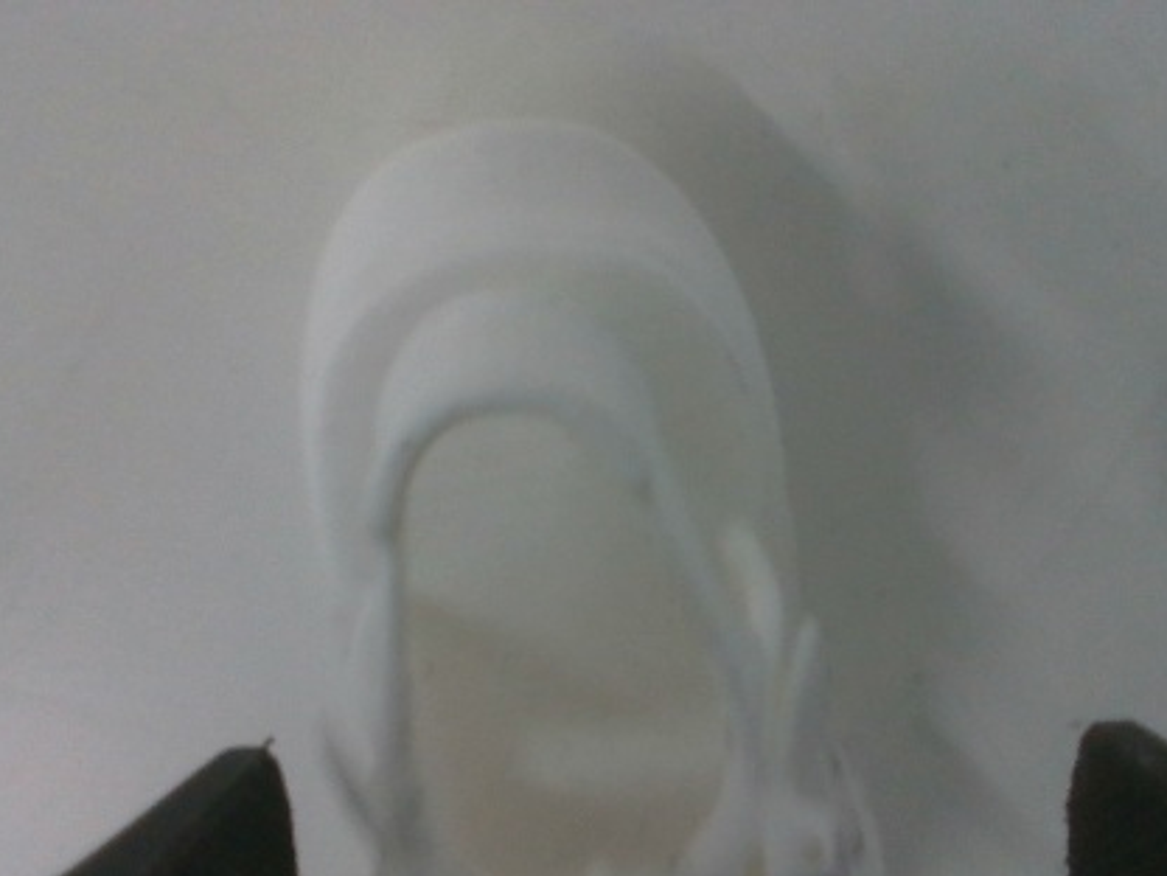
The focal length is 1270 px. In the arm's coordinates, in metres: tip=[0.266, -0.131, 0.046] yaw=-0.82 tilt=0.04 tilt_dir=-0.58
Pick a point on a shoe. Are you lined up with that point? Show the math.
Shoe: pixel (556, 534)
Going straight down, the gripper lands at: (670, 651)
Offset right in the picture ≈ -0.012 m
Offset up in the picture ≈ 0.015 m
Picture right, in the arm's axes = (cos(yaw), sin(yaw)) = (cos(-0.82), sin(-0.82)) = (0.682, -0.731)
Picture up, in the arm's axes = (-sin(yaw), cos(yaw)) = (0.731, 0.682)
Move = offset right × picture right + offset up × picture up = -0.012 × (0.682, -0.731) + 0.015 × (0.731, 0.682) = (0.003, 0.019) m
Target = tip + move = (0.266, -0.131) + (0.003, 0.019) = (0.269, -0.112) m
Distance to move = √(0.003² + 0.019²) = 0.019 m
Lined up (within 0.02 m)? 0.019 < 0.02, so yes
